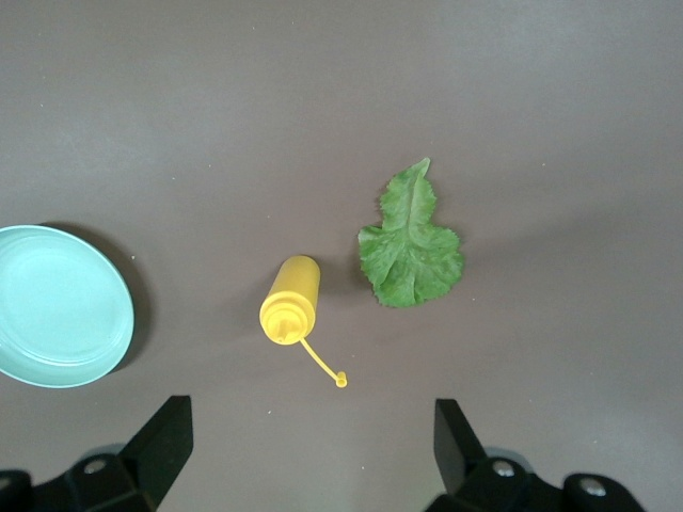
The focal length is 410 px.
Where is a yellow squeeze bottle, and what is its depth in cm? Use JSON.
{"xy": [288, 308], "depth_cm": 34.1}
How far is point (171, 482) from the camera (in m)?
0.13
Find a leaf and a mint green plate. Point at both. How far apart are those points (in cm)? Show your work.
Leaf: at (411, 260), depth ≈ 47.5 cm
Mint green plate: at (65, 298), depth ≈ 48.2 cm
Difference across the image ≈ 40.7 cm
Depth difference = 48.2 − 47.5 = 0.7 cm
Straight-line distance = √(difference across the image² + depth difference²) = √(40.7² + 0.7²) = 40.7 cm
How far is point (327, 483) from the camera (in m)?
0.57
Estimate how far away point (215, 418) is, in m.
0.54
